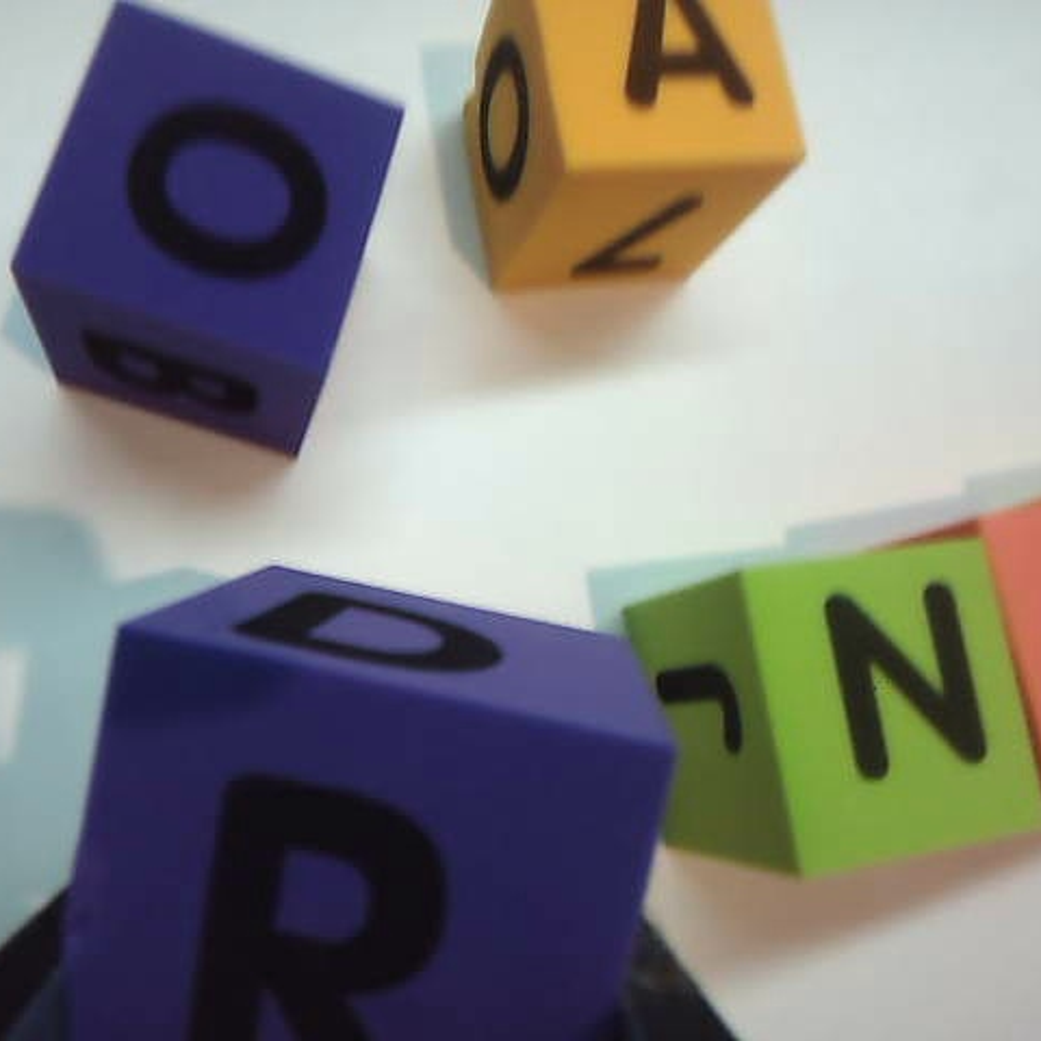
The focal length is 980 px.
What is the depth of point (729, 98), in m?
0.19
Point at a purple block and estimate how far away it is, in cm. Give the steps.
Position in the image: (363, 792)
Opposite edges: (91, 788), (642, 889)
Size in pixels = √((642 − 91)² + (889 − 788)²) = 560 px
Real size ≈ 5.0 cm
Distance = focal length × real size / size in pixels = 980 × 5.0 / 560 = 8.8 cm
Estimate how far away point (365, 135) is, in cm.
16.8
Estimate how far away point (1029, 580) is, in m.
0.18
